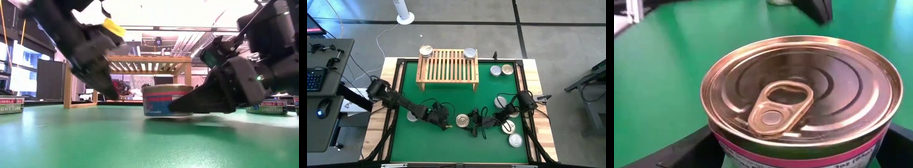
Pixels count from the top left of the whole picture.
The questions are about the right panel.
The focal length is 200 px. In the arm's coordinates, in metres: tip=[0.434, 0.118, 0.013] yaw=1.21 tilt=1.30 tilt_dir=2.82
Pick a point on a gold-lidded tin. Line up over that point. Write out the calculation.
Gold-lidded tin: pixel (800, 114)
Where the gripper would land: (800, 127)
Error right in the image ≈ 0.001 m
Error up in the image ≈ -0.022 m, after correcting for the viewing angle (in raw pixels, the point is above the landing spot)
Image right, in the arm's axes = (cos(yaw), sin(yaw)) = (cos(1.21), sin(1.21)) = (0.353, 0.936)
Image up, in the arm's axes = (-sin(yaw), cos(yaw)) = (-0.936, 0.353)
Move = error right · image right + error up · image up = 0.001 · (0.353, 0.936) + (-0.022) · (-0.936, 0.353) = (0.021, -0.007) m
Target = tip + move = (0.434, 0.118) + (0.021, -0.007) = (0.455, 0.111) m
Distance to move = √(0.021² + (-0.007)²) = 0.022 m
Lined up before moving (within 0.02 m)? 0.022 ≥ 0.02, so no
